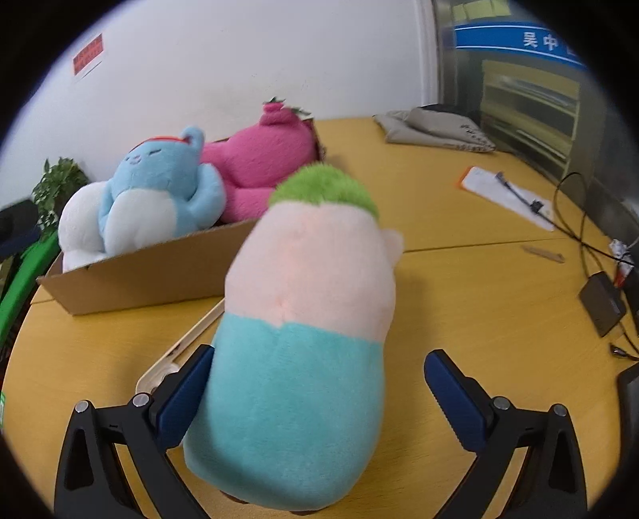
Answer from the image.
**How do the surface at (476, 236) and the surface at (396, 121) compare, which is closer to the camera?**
The surface at (476, 236)

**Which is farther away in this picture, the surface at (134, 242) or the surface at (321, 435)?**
The surface at (134, 242)

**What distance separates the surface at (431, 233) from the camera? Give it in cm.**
27 centimetres

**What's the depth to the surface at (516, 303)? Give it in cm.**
19 centimetres

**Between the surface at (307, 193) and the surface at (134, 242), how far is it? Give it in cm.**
19 centimetres

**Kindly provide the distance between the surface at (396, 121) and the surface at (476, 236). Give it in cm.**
52 centimetres

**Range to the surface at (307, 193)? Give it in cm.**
12 centimetres

